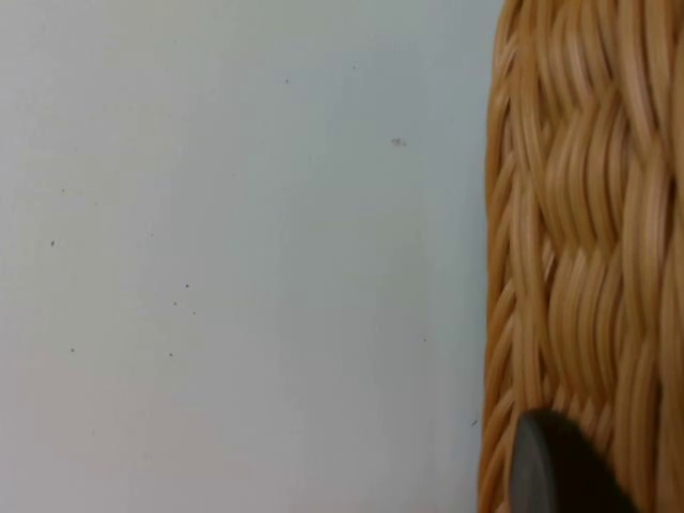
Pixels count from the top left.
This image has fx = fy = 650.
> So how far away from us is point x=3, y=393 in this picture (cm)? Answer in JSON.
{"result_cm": 17.0}
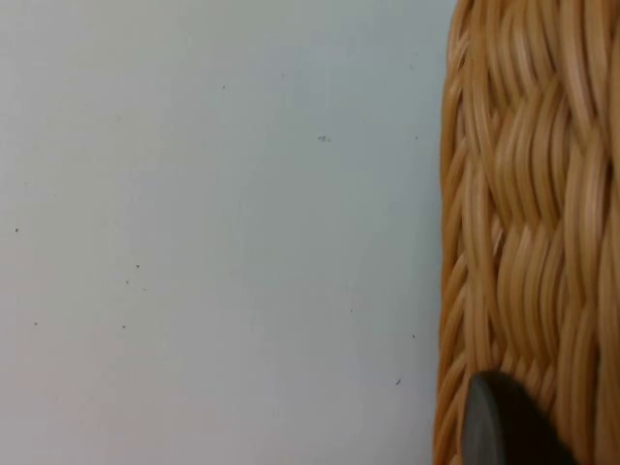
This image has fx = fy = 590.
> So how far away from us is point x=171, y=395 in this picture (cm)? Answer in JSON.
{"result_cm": 19.2}
